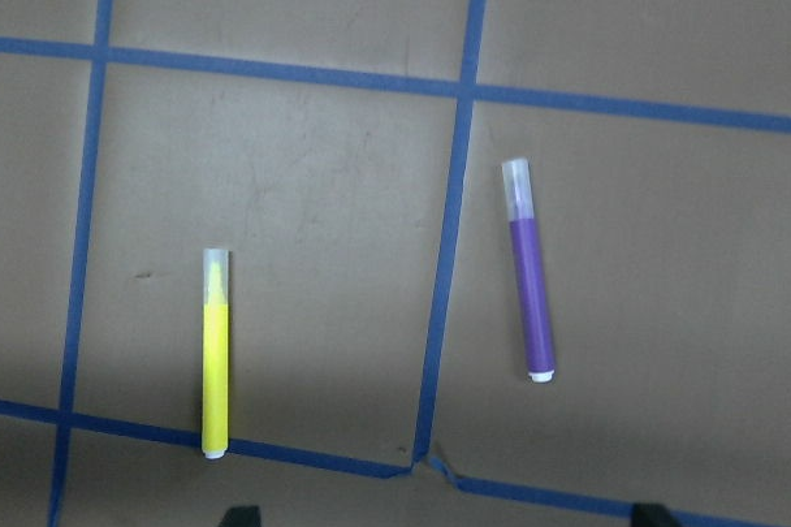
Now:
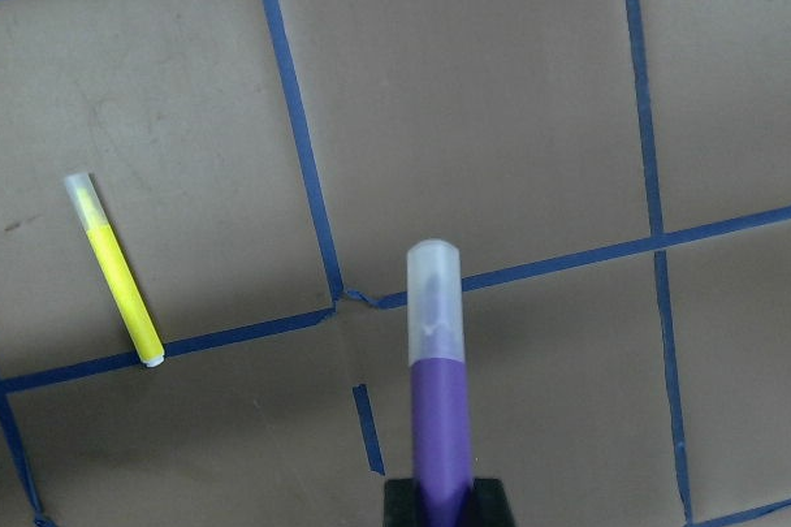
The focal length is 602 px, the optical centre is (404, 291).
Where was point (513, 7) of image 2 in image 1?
[715, 224]
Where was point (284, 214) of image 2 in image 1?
[396, 353]
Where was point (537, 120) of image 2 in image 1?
[705, 351]
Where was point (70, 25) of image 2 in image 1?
[268, 113]
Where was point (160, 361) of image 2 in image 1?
[220, 455]
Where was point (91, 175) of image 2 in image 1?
[231, 253]
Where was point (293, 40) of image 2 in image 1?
[468, 189]
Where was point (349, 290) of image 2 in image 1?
[433, 457]
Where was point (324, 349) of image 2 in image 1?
[384, 508]
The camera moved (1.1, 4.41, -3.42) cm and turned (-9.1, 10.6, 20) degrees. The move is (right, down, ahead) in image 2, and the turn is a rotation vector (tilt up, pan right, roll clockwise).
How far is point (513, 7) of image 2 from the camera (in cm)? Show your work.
Match in image 1: (715, 224)
Lens distortion: small
With the camera's turn undone = (715, 224) rotated by (9.1, -10.6, -20) degrees = (541, 52)
Shift in y = 52 - 7 = 45 px
Pixels from centre = 52 - 291 = -239 px
Depth = (focal length * move down - pixels from centre * move ahead) / shift = (602 * 4.41 - (-239) * (-3.42)) / 45 = (2654.82 - 817.38) / 45 = 1837.44 / 45 = 40.8 cm
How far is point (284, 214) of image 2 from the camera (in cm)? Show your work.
Match in image 1: (396, 353)
Lens distortion: small
With the camera's turn undone = (396, 353) rotated by (9.1, -10.6, -20) degrees = (291, 278)
Shift in y = 278 - 214 = 64 px
Pixels from centre = 278 - 291 = -13 px
Depth = (focal length * move down - pixels from centre * move ahead) / shift = (602 * 4.41 - (-13) * (-3.42)) / 64 = (2654.82 - 44.46) / 64 = 2610.36 / 64 = 40.8 cm
